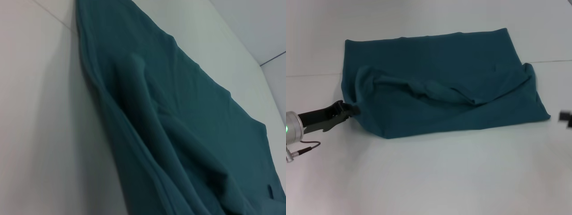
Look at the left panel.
The shirt near (179,131) is how far from the camera?
Answer:
32.5cm.
Of the point at (10,168) and the point at (274,135), which has the smaller depth?
Answer:
The point at (10,168).
Please compute the straight-line distance between the shirt near (179,131) and the point at (37,167).
Answer:
16.2cm.
What's farther from the viewpoint: the point at (188,83) or the point at (41,121)?
Answer:
The point at (188,83).
